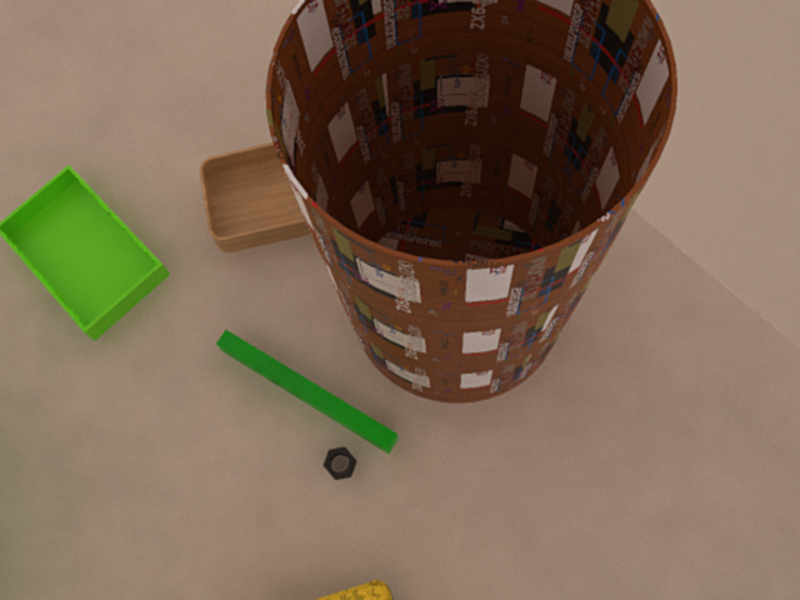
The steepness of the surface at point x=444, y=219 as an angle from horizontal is 0 deg.
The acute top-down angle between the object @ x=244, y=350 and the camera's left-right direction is 31 deg.
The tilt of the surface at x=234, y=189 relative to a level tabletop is 0 deg.
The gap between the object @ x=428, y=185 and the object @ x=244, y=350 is 0.020 meters.
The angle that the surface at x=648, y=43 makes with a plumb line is 2 deg.
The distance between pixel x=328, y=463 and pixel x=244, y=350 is 0.065 meters.
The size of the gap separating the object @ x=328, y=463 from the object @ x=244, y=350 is 0.008 meters.
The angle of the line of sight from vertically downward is 20 deg.
